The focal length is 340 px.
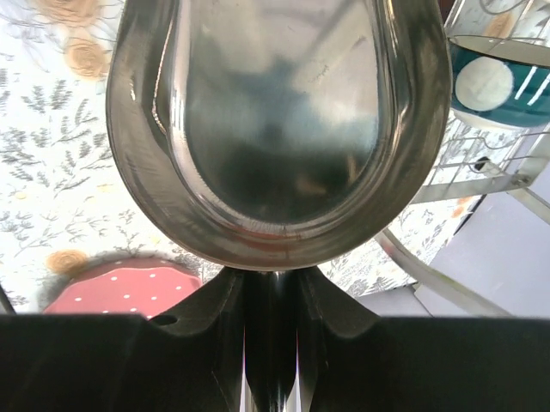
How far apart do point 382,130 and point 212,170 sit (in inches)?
2.31

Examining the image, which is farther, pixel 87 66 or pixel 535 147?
pixel 535 147

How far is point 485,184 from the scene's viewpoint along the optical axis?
0.47m

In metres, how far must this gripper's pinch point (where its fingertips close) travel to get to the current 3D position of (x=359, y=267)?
0.49

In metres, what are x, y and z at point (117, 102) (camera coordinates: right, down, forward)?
(-0.051, -0.034, 0.108)

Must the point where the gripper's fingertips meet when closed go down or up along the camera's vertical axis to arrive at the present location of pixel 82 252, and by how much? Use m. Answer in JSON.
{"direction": "down", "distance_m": 0.027}

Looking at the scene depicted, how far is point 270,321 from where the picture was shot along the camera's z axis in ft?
0.37

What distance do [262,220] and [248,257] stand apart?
0.01m

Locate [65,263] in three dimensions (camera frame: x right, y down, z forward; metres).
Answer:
(-0.226, 0.058, 0.361)

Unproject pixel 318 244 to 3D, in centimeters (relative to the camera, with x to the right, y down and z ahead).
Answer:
(1.4, 1.1, 11.3)

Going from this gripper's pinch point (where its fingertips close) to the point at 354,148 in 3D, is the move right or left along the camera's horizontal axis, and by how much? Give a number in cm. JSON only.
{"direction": "right", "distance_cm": 2.8}

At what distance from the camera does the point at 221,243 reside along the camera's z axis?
0.11 m

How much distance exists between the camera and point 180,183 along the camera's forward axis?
0.11m

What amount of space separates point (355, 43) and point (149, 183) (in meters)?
0.08

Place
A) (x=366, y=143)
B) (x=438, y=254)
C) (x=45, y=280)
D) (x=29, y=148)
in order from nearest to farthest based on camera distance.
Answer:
(x=366, y=143) → (x=29, y=148) → (x=45, y=280) → (x=438, y=254)

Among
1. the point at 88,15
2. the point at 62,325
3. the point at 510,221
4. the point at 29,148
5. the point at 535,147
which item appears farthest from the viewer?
the point at 510,221

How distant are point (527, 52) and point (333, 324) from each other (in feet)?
1.09

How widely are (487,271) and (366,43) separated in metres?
0.67

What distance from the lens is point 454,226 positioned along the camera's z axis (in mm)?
649

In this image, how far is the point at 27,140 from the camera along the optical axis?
0.27m

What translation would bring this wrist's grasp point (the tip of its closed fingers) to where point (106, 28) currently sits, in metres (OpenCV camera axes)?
(-0.118, -0.147, 0.087)

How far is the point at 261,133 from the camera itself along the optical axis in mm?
112

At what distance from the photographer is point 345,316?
0.240 feet

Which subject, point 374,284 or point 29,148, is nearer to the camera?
point 29,148

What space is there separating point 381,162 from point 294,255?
0.141 ft

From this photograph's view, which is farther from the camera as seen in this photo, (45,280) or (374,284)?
(374,284)

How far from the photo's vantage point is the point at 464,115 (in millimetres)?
292
